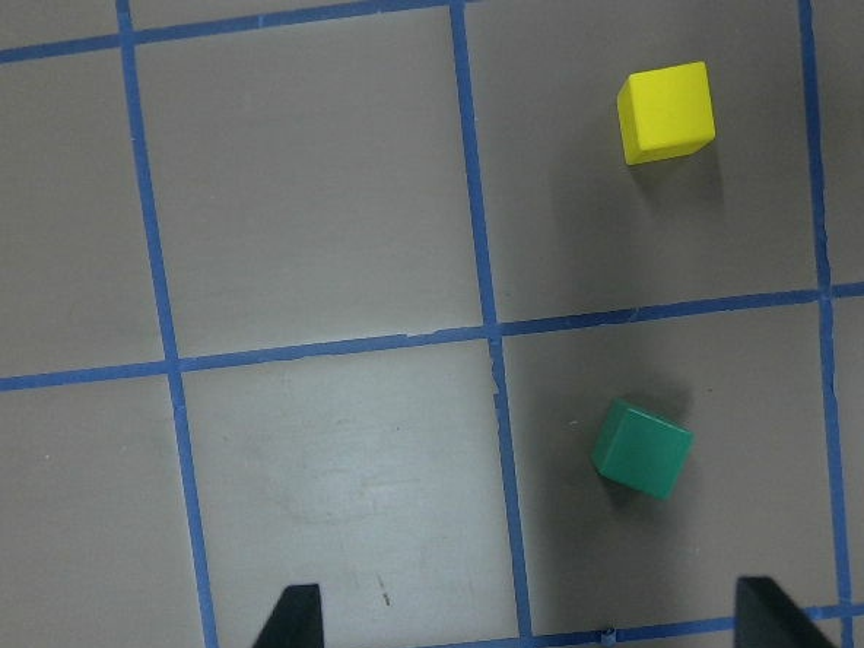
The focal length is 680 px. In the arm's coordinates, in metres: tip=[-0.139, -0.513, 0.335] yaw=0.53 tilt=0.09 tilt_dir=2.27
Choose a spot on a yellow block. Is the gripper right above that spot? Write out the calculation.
Yellow block: at (666, 110)
Where the gripper would land: (498, 415)
Offset right in the picture: about 0.112 m
Offset up in the picture: about 0.205 m
Picture right, in the arm's axes = (cos(yaw), sin(yaw)) = (cos(0.53), sin(0.53)) = (0.863, 0.506)
Picture up, in the arm's axes = (-sin(yaw), cos(yaw)) = (-0.506, 0.863)
Move = offset right * picture right + offset up * picture up = 0.112 * (0.863, 0.506) + 0.205 * (-0.506, 0.863) = (-0.007, 0.234) m
New position = tip + move = (-0.139, -0.513) + (-0.007, 0.234) = (-0.146, -0.279) m
Length of the move = sqrt((-0.007)^2 + 0.234^2) = 0.234 m
Lined up (within 0.02 m)? 0.234 >= 0.02, so no
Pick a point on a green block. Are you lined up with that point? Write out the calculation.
Green block: at (639, 453)
Where the gripper would land: (498, 415)
Offset right in the picture: about 0.093 m
Offset up in the picture: about -0.021 m
Picture right, in the arm's axes = (cos(yaw), sin(yaw)) = (cos(0.53), sin(0.53)) = (0.863, 0.506)
Picture up, in the arm's axes = (-sin(yaw), cos(yaw)) = (-0.506, 0.863)
Move = offset right * picture right + offset up * picture up = 0.093 * (0.863, 0.506) + (-0.021) * (-0.506, 0.863) = (0.091, 0.029) m
New position = tip + move = (-0.139, -0.513) + (0.091, 0.029) = (-0.048, -0.484) m
Length of the move = sqrt(0.091^2 + 0.029^2) = 0.096 m
Lined up (within 0.02 m)? 0.096 >= 0.02, so no
